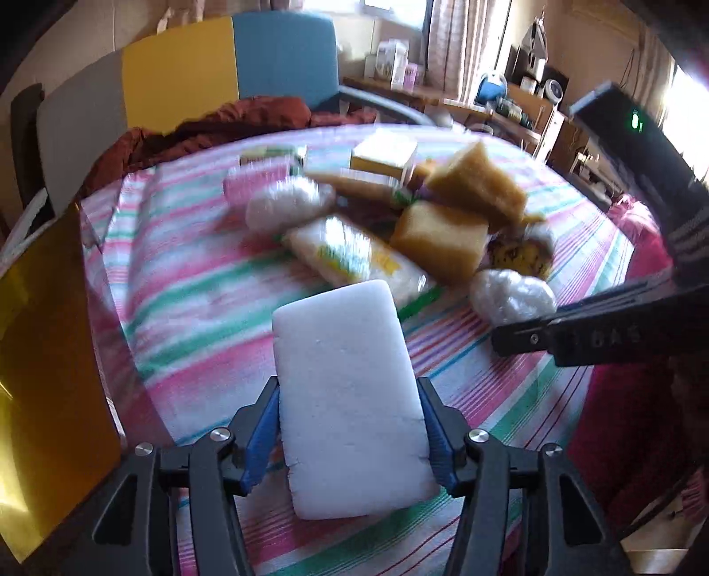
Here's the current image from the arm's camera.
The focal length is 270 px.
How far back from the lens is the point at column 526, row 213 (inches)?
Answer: Estimated at 7.5in.
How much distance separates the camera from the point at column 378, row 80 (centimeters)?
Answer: It's roughly 93.4cm from the lens.
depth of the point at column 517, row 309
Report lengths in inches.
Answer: Approximately 5.6in.
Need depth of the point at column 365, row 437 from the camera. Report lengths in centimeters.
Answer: Roughly 9.2cm.
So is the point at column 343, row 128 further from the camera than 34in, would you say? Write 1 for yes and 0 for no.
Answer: 0
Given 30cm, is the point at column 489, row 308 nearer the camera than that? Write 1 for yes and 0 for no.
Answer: 1
